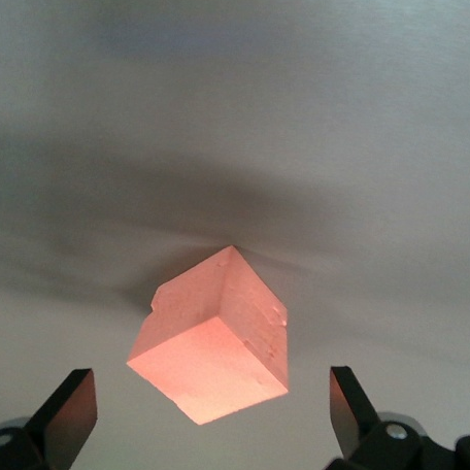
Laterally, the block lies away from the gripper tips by 0.3 cm to the left.
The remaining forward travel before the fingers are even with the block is 2.7 cm.
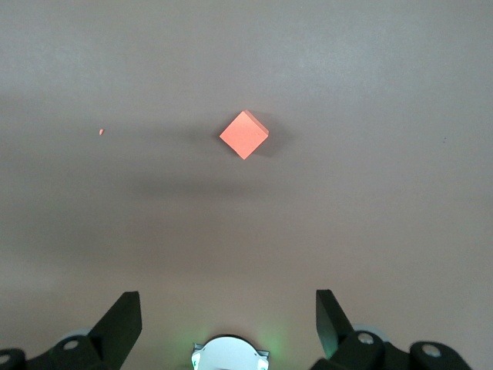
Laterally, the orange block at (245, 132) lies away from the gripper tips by 0.9 cm to the right.
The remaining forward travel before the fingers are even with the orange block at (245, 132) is 35.7 cm.
